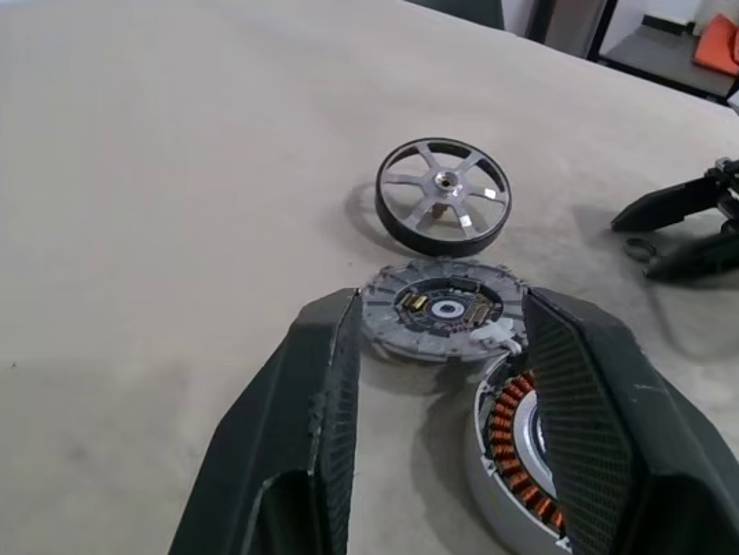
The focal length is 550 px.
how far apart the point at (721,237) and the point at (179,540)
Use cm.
32.7
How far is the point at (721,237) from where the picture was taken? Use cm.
29.6
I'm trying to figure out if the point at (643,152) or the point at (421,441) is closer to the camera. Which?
point at (421,441)
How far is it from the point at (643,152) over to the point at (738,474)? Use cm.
43.3
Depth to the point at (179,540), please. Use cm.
5.9
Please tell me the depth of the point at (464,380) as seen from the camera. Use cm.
23.0
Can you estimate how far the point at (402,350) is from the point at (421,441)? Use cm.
3.9
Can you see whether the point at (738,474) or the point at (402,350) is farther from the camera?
point at (402,350)
